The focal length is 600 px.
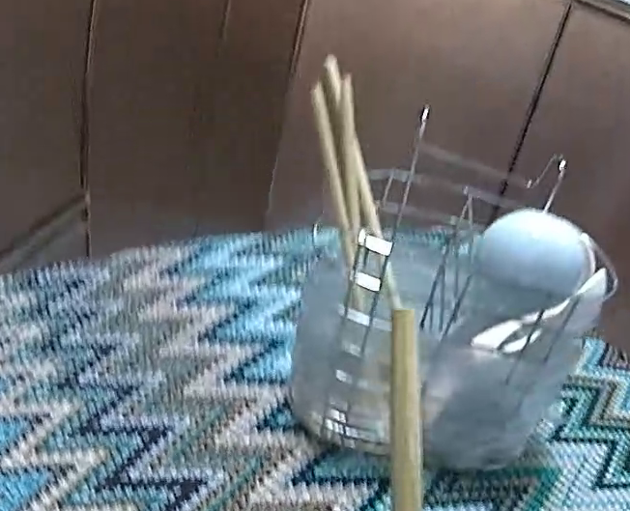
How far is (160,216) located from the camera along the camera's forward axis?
2.701 feet

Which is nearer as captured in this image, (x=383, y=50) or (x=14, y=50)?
(x=14, y=50)

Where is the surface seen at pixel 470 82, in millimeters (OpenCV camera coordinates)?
(266, -322, 1021)

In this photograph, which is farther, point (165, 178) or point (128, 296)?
point (165, 178)

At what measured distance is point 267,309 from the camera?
41.4cm

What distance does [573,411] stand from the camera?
37.4 cm

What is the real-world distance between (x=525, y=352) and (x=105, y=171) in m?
0.538

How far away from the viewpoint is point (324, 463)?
12.07 inches

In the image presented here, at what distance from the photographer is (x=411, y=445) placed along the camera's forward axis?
114 millimetres

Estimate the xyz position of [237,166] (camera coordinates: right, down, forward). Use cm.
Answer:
(-13.9, -16.0, 104.3)

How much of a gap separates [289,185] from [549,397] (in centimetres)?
98.7

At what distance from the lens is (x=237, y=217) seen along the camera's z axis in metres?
1.122

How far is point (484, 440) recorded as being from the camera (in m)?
0.299

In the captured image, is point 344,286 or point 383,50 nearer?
point 344,286

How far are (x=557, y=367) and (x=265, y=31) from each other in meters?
0.815

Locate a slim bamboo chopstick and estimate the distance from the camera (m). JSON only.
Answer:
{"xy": [407, 471], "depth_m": 0.112}

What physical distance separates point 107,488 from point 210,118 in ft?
2.250

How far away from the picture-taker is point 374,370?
284 millimetres
